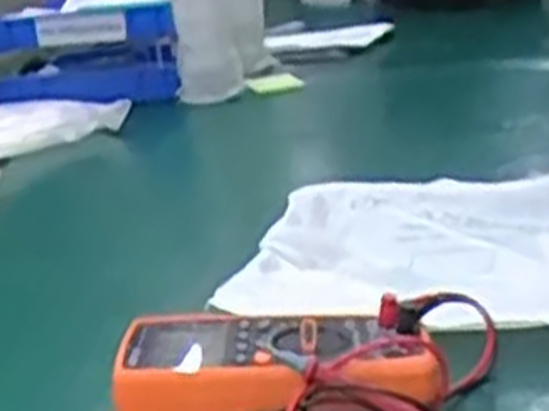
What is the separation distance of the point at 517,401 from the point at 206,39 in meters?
0.837

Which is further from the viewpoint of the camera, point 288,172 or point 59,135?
point 288,172

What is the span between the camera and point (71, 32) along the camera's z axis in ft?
4.836

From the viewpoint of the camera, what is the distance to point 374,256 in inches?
34.07

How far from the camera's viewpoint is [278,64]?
5.086 ft

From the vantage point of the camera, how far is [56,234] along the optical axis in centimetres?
126.0

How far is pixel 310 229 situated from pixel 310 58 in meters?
0.707

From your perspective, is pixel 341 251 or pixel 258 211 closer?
pixel 341 251

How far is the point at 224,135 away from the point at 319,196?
1.816 ft

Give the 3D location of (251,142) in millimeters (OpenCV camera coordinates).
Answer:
(-29, -82, 1477)

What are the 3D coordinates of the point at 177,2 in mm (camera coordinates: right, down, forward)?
(-120, -251, 1401)

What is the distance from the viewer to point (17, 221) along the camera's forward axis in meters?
1.214

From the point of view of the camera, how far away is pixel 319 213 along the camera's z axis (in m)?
0.909

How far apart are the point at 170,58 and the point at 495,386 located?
863 mm

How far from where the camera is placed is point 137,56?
1569 mm

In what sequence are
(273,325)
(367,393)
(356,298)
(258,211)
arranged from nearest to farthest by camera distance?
(367,393) → (273,325) → (356,298) → (258,211)

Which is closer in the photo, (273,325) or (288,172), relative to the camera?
(273,325)

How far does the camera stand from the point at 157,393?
62.7cm

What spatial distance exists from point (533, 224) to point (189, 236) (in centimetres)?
59.8

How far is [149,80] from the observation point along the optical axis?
1.509 meters

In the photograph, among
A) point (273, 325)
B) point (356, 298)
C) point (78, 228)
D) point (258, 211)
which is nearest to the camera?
point (273, 325)

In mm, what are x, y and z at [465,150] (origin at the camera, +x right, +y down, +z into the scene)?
(201, -58, 1220)

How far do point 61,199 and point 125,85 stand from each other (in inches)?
11.85
